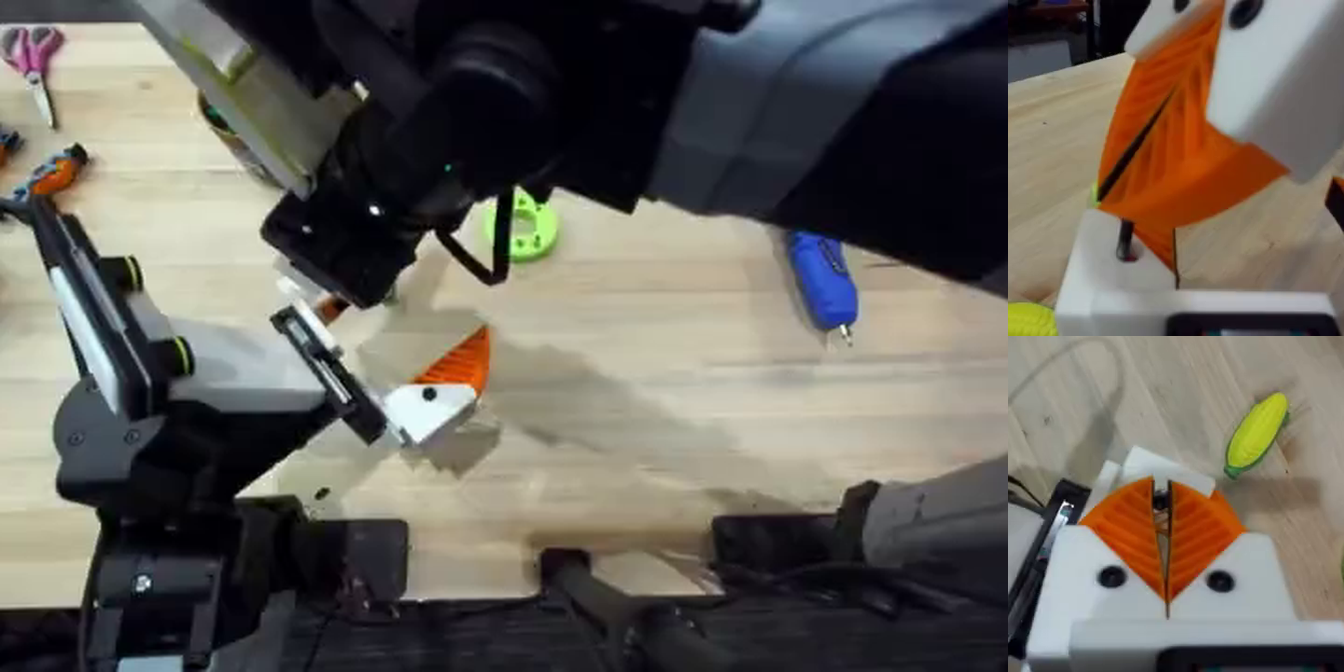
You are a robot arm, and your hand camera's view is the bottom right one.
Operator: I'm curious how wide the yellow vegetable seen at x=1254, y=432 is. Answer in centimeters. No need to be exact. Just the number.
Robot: 4
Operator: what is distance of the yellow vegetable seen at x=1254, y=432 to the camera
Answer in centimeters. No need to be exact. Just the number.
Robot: 37
